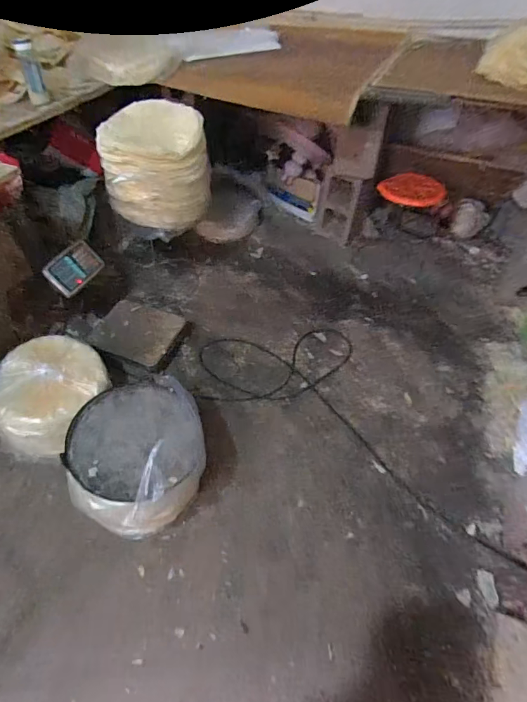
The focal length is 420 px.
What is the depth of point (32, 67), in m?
1.510
